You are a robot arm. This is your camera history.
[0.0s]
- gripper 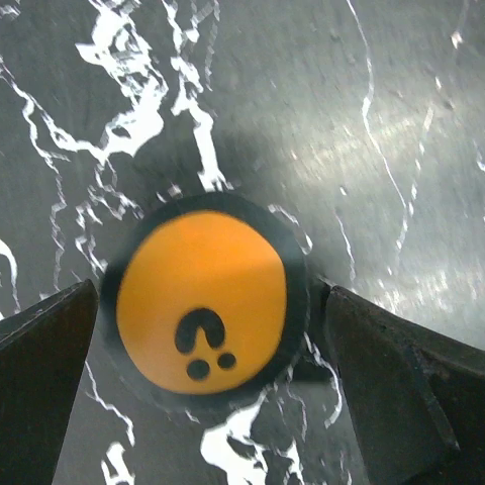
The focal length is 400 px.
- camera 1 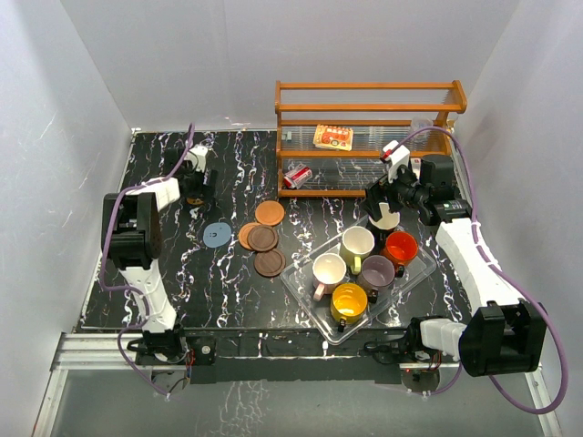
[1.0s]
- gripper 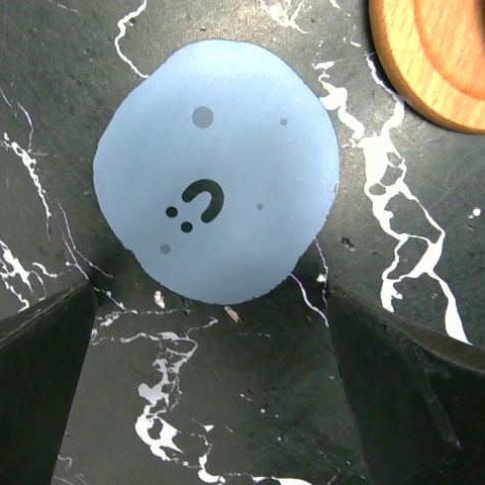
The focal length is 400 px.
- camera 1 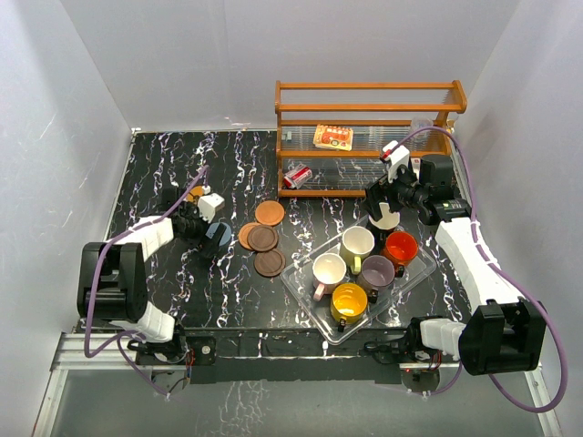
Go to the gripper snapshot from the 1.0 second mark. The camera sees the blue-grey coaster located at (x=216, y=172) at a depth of 13.7 cm.
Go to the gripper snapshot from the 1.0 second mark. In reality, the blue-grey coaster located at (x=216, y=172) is 8.3 cm wide.
